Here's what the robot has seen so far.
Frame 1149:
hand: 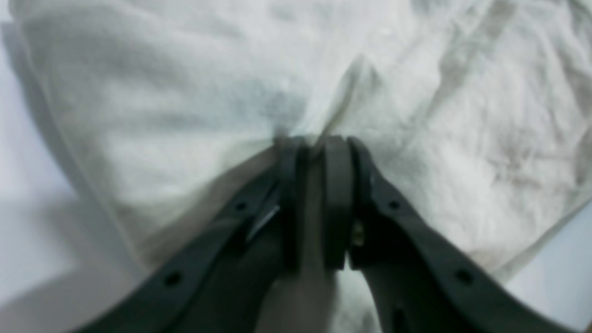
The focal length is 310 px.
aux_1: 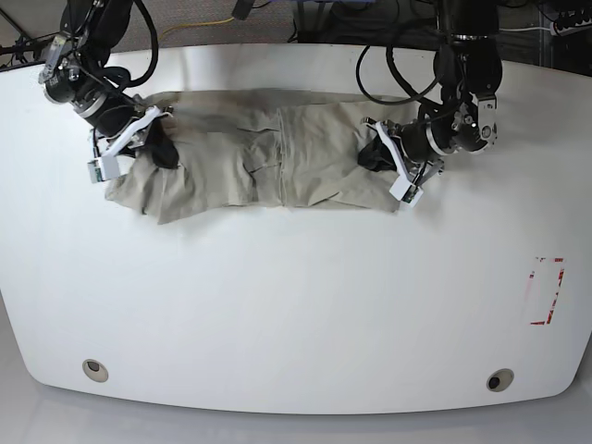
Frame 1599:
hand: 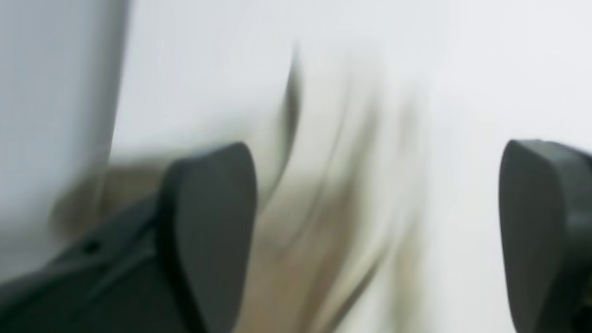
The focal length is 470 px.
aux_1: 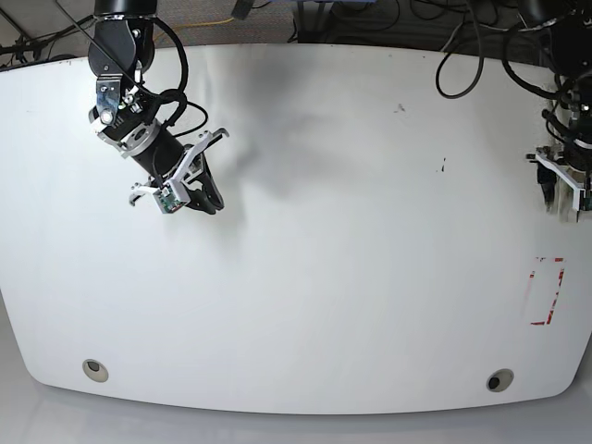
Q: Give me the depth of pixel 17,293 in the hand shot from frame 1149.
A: roughly 0.10m
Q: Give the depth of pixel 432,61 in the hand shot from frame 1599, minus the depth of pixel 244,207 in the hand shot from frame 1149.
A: 0.17m
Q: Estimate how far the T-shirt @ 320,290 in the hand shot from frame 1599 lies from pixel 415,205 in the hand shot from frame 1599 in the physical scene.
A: roughly 0.07m
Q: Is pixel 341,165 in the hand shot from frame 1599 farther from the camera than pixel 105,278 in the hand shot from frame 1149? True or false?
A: true
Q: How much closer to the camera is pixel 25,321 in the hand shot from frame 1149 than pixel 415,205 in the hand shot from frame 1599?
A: 0.14m
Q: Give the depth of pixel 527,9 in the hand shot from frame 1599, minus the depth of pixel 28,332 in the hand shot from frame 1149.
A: 0.14m
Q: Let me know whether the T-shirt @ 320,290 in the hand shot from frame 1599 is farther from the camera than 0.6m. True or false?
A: false
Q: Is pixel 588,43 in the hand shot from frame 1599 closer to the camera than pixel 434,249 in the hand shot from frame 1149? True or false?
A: false
